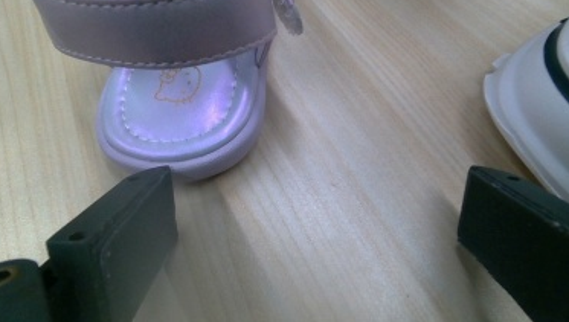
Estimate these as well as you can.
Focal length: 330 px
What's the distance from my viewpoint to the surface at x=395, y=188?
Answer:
Approximately 10.6 centimeters
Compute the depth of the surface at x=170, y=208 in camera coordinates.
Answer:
Approximately 8.5 centimeters
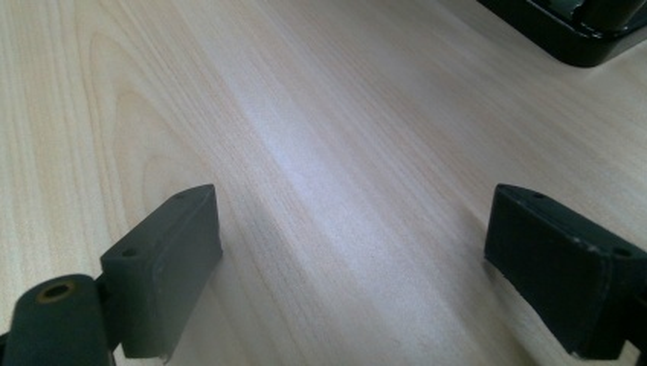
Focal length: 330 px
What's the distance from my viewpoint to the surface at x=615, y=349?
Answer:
Approximately 6.1 centimeters
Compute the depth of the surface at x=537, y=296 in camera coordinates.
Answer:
Approximately 7.2 centimeters
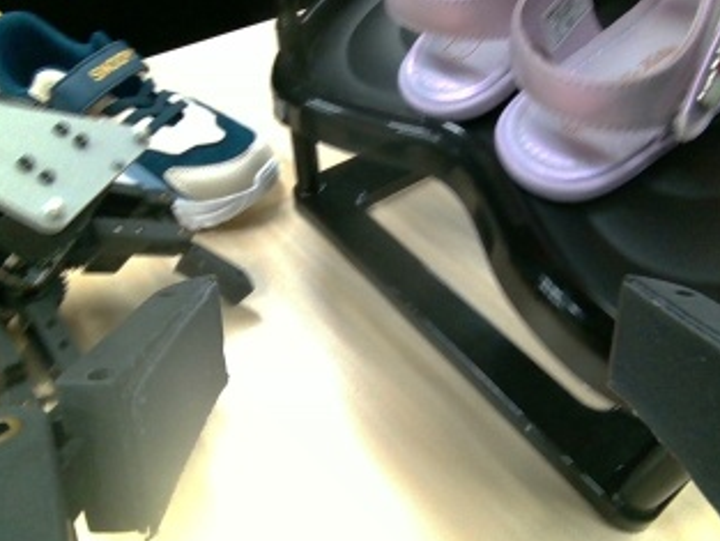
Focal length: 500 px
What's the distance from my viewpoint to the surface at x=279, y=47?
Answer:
Approximately 26.3 centimeters
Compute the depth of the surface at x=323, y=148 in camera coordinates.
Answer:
Approximately 38.8 centimeters
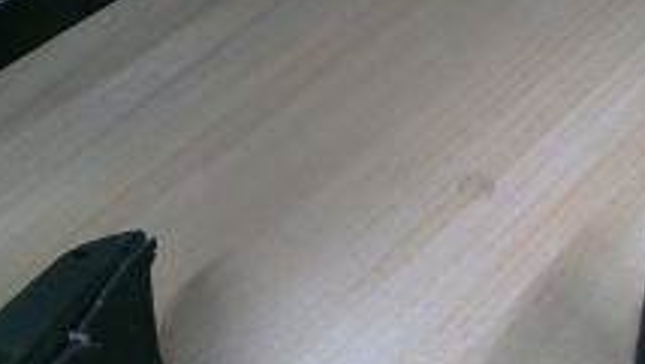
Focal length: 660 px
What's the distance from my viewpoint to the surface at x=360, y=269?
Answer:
Approximately 11.1 centimeters
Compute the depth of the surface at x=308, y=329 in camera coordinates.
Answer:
Approximately 10.6 centimeters
